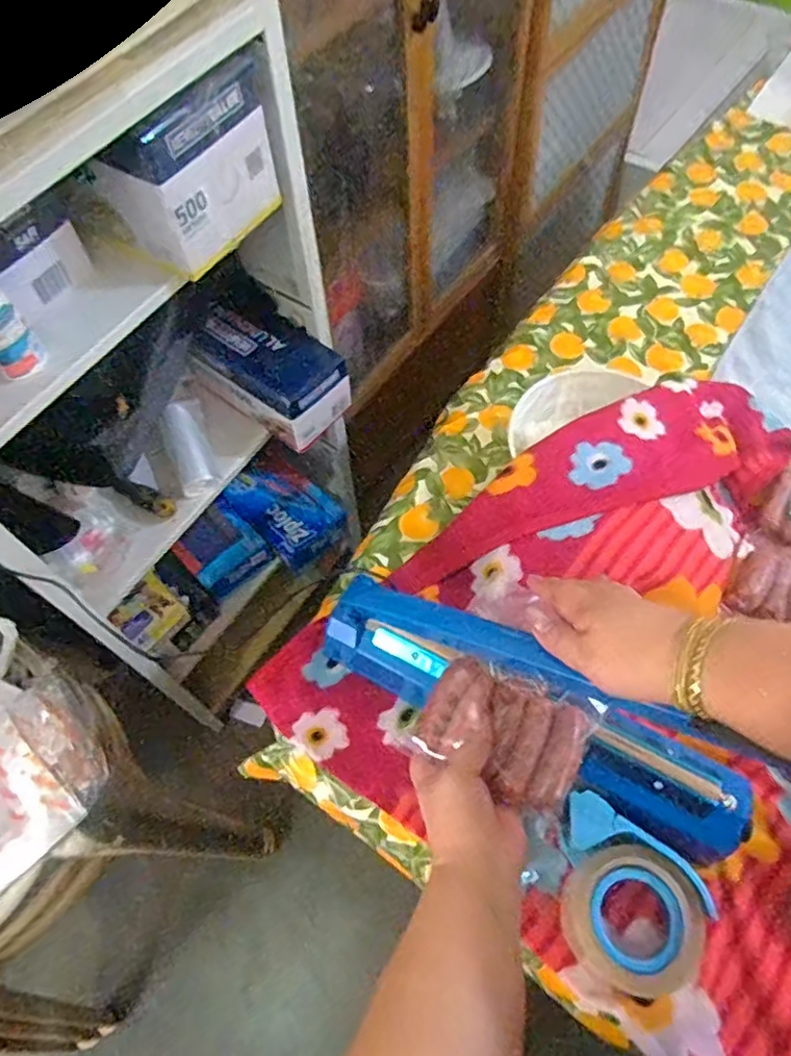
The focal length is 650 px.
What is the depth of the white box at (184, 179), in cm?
62.0
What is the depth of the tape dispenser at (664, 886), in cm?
53.1
